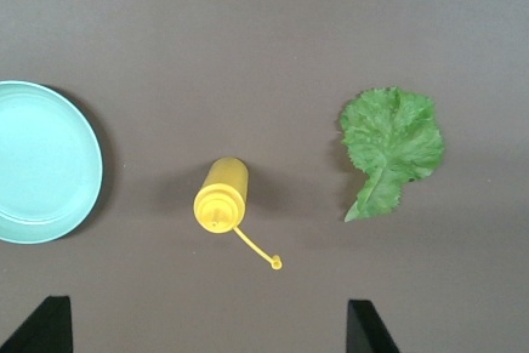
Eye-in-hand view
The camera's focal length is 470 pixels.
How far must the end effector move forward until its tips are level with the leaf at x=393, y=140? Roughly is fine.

Around 15 in

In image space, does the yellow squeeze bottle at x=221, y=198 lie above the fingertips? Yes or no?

Yes

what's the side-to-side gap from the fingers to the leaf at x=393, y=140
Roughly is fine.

Right 7 in

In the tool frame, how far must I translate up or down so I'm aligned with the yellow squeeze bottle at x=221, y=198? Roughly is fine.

Down 1 in

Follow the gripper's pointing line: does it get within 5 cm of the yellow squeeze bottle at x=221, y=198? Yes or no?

Yes

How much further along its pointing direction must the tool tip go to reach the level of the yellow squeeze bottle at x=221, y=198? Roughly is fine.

Around 10 in

